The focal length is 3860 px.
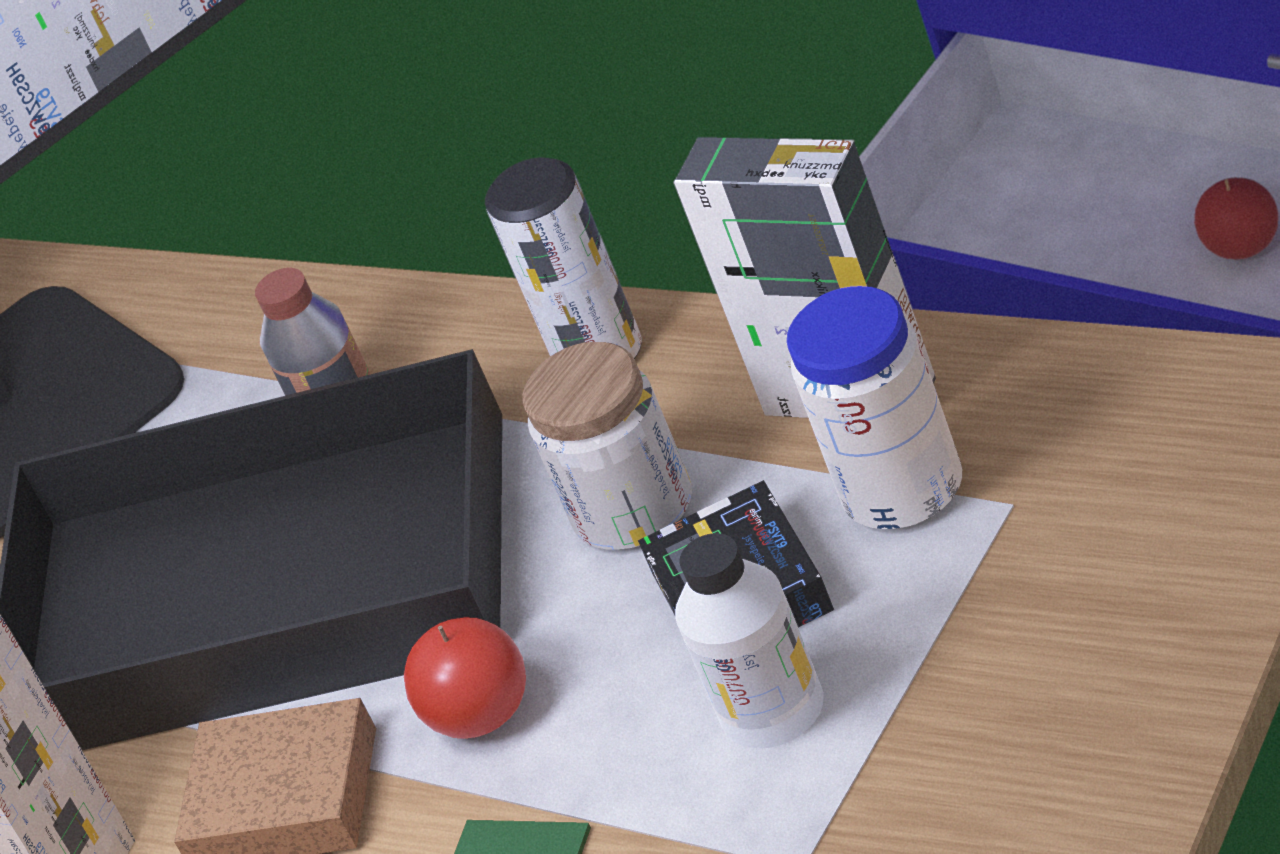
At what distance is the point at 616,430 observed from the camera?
6.751 feet

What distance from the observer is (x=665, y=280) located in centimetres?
352.9

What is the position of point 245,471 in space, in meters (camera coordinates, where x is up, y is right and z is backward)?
(-0.026, -0.230, -2.250)

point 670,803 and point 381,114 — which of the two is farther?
point 381,114

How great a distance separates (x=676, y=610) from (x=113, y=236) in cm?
198.7

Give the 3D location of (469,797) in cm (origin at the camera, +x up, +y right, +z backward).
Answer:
(-19.4, -8.9, -201.7)

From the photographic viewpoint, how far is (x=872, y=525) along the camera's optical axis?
205.8 cm

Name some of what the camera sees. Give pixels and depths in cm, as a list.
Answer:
- box (278, 781): 202.7 cm

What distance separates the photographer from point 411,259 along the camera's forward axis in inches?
144.35

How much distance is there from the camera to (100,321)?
2.393 meters

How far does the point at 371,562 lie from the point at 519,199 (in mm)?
220

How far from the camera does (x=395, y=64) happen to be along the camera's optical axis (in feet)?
12.815

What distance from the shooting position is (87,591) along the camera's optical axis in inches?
87.48

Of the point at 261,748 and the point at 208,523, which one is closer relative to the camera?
the point at 261,748

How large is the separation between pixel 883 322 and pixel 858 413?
4.9cm

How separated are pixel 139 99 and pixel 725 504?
2041 millimetres

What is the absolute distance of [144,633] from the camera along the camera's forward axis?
218.1cm

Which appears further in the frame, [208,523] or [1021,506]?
[208,523]
